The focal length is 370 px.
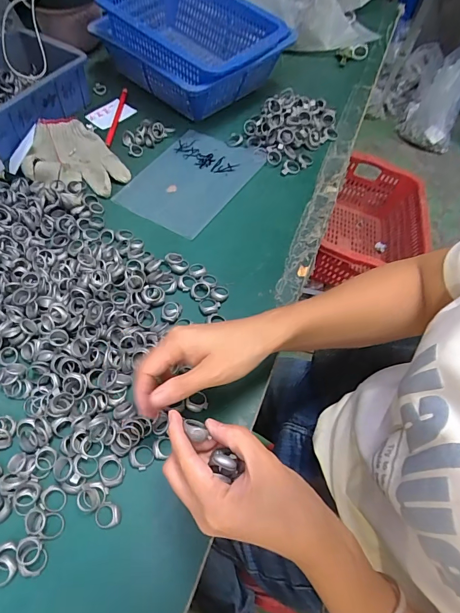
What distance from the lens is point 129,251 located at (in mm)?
473

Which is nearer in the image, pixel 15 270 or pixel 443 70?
pixel 15 270

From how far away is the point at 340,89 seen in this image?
72.8cm

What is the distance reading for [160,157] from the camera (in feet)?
1.973

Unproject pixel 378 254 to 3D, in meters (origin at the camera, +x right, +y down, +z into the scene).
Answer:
(0.424, -0.134, 1.223)

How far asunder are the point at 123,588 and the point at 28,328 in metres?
0.283

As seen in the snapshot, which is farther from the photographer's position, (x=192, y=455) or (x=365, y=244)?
(x=365, y=244)

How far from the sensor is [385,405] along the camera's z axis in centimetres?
38.2

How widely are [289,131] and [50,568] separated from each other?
0.633 meters

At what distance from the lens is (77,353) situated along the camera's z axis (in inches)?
14.35

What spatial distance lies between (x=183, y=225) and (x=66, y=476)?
0.349m

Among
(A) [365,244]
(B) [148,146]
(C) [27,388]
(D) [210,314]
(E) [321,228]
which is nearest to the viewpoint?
(C) [27,388]

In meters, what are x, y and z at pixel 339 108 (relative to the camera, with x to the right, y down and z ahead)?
(0.164, -0.312, 0.693)

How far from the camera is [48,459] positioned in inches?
12.44

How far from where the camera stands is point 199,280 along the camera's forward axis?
1.487ft

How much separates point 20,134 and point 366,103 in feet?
1.878

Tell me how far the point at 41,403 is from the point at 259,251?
1.058 ft

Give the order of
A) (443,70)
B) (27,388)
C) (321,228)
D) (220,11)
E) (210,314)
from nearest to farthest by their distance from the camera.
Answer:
(27,388), (210,314), (321,228), (220,11), (443,70)

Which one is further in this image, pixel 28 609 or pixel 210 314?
pixel 210 314

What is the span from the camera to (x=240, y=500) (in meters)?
0.212

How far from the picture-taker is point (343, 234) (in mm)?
1242

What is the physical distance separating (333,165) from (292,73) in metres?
0.236

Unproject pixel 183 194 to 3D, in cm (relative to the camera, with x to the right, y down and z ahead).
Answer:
(-7.6, -15.4, 55.4)
